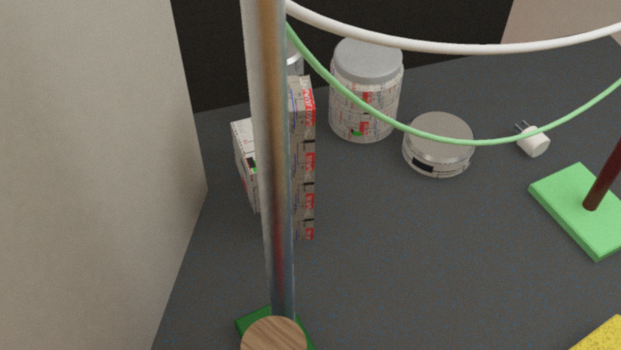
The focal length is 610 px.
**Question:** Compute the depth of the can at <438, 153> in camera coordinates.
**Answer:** 70.3 cm

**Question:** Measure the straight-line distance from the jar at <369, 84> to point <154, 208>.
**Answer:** 28.0 cm

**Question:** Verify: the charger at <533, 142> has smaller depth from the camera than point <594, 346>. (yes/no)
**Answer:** no

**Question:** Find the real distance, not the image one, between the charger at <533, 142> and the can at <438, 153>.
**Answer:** 12.4 cm

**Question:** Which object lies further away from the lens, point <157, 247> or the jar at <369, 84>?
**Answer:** the jar at <369, 84>

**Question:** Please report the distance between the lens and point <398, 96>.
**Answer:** 72.5 cm

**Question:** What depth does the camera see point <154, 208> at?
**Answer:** 54.6 cm

